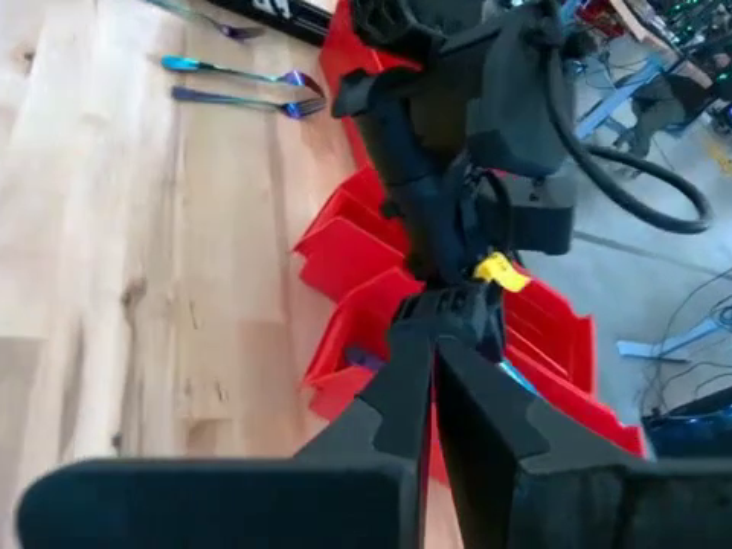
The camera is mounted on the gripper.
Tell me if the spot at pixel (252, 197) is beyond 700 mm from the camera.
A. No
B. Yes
A. No
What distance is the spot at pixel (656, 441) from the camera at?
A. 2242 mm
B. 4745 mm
A. 2242 mm
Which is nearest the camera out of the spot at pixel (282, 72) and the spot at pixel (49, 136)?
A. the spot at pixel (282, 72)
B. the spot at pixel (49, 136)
B. the spot at pixel (49, 136)
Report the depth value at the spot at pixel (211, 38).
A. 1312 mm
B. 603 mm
B. 603 mm
